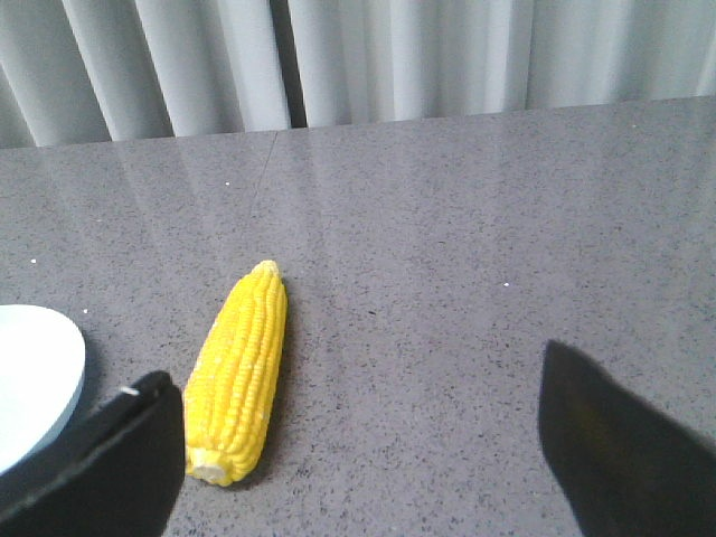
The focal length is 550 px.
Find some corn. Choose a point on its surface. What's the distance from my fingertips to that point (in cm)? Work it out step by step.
Where the fingertips would meet: pixel (368, 406), depth ≈ 11.7 cm
Corn: pixel (229, 391), depth ≈ 30.6 cm
Forward = object depth - fingertip depth = 30.6 - 11.7 = 18.9 cm
Right of the fingertips ≈ -7.2 cm
Down from the fingertips ≈ 4.3 cm
Total distance = sqrt(forward^2 + right^2 + down^2) = sqrt(18.9^2 + (-7.2)^2 + 4.3^2) = 20.7 cm
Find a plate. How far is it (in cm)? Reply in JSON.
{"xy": [40, 341], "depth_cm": 40.8}
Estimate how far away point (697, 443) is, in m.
0.080
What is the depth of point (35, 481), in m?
0.075
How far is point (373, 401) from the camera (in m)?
0.348
